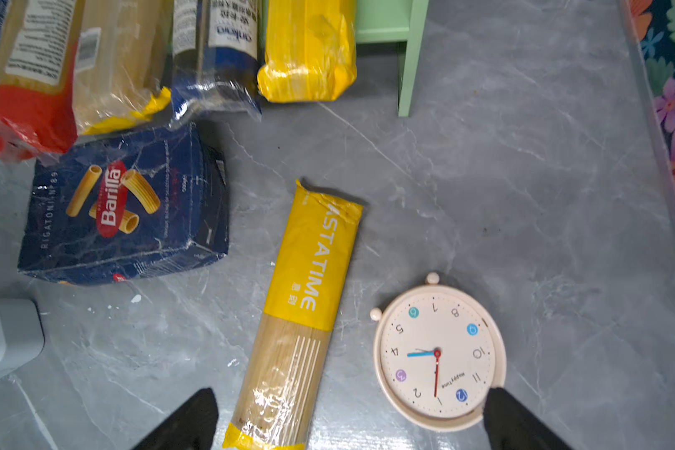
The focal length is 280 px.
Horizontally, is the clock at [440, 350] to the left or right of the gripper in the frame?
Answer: right
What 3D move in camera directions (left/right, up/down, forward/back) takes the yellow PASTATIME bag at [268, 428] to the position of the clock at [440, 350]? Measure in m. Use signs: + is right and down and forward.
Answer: [0.168, -0.072, 0.001]
